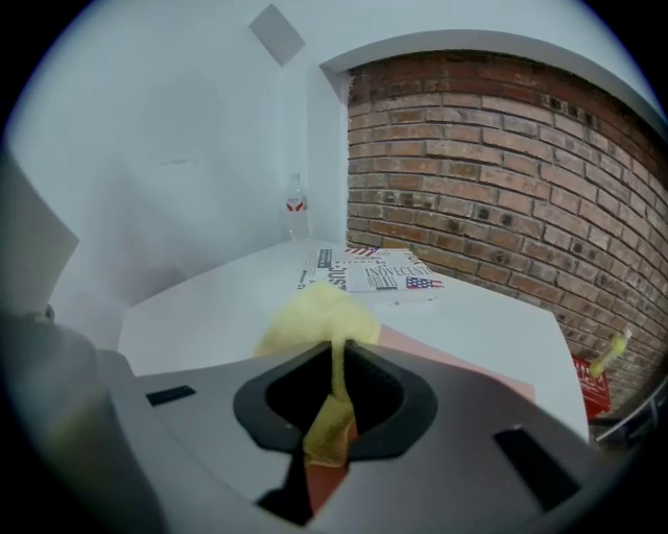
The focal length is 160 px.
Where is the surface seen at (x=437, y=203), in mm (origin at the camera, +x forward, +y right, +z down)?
(448, 331, -204)

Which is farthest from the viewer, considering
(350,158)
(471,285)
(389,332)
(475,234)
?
(350,158)

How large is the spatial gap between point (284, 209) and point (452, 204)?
1.938ft

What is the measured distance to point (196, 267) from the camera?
39.7cm

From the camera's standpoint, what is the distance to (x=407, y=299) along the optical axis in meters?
0.235

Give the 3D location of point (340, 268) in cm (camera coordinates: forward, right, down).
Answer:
(30.1, 0.7, 0.5)

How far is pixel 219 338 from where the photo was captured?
193 millimetres

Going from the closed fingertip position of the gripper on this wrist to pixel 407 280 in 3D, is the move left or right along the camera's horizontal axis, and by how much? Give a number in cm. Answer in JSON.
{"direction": "right", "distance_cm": 13.2}

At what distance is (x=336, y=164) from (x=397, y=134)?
0.815 ft

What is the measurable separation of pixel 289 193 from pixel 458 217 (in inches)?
21.67

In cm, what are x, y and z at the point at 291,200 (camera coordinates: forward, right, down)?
(47.0, -14.4, -20.7)

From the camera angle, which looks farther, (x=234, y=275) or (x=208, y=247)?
(x=208, y=247)

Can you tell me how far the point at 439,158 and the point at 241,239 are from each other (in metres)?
0.704

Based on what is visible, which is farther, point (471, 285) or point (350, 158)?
point (350, 158)

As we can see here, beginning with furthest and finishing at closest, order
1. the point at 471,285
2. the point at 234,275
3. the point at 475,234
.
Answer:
the point at 475,234 > the point at 234,275 > the point at 471,285

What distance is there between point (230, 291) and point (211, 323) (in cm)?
9.1

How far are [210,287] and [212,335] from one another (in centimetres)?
15.6

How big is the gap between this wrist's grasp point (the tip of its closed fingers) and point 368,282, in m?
0.169

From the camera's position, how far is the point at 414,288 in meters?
0.243

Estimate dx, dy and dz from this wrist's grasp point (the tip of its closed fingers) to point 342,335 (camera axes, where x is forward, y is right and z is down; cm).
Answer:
(0.4, 1.1, -0.2)

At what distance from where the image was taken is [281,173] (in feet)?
1.715

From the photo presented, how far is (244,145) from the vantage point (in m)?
0.397

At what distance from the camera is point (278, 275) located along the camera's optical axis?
13.72 inches

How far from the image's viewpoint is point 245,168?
0.428m

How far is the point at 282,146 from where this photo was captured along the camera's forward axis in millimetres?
482

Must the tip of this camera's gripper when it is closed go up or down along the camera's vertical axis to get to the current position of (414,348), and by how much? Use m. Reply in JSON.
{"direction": "down", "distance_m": 0.023}

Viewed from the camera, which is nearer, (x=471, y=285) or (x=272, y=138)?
(x=471, y=285)
